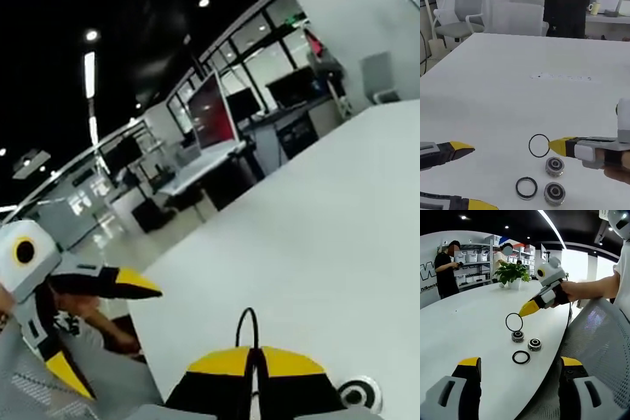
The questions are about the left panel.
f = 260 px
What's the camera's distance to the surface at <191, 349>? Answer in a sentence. The camera sees the surface at <191, 349> at a depth of 282 mm.
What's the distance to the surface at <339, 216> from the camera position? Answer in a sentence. The depth of the surface at <339, 216> is 359 mm.
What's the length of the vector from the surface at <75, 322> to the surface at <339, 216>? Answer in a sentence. The distance separating the surface at <75, 322> and the surface at <339, 216> is roughly 896 mm.
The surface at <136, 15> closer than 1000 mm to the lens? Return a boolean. False
